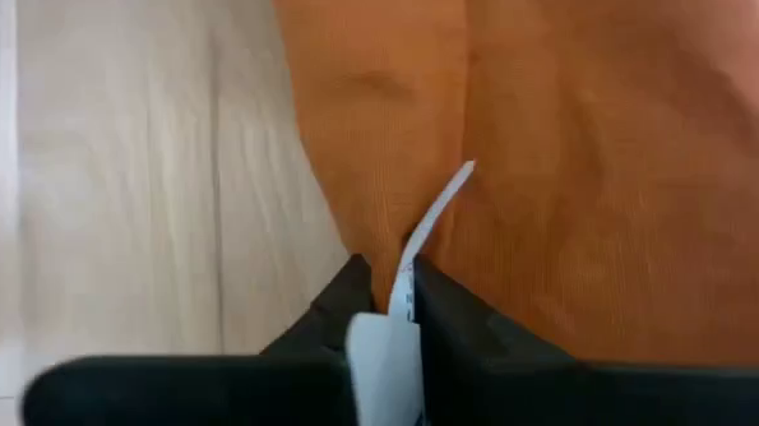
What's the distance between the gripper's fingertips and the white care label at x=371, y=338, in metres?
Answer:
0.037 m.
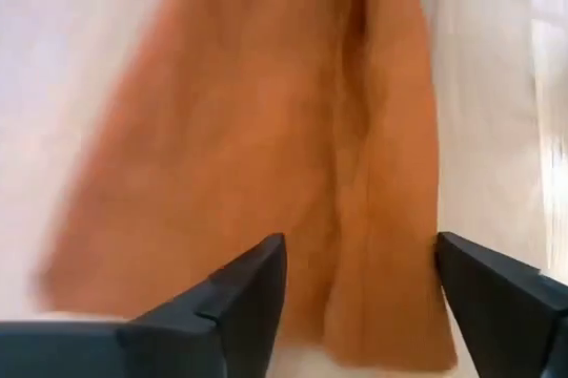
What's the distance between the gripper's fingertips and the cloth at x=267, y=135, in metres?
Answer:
0.079 m.
